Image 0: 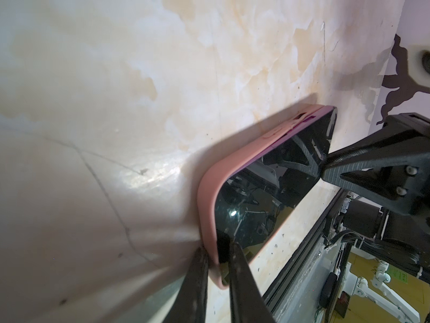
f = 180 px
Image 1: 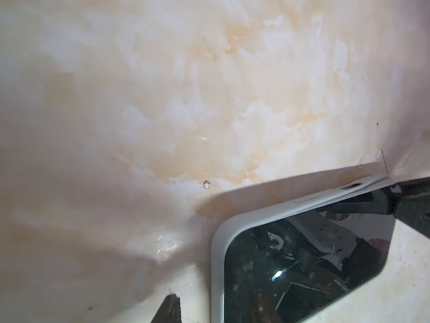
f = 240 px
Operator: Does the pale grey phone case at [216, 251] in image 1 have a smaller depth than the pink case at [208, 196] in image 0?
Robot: No.
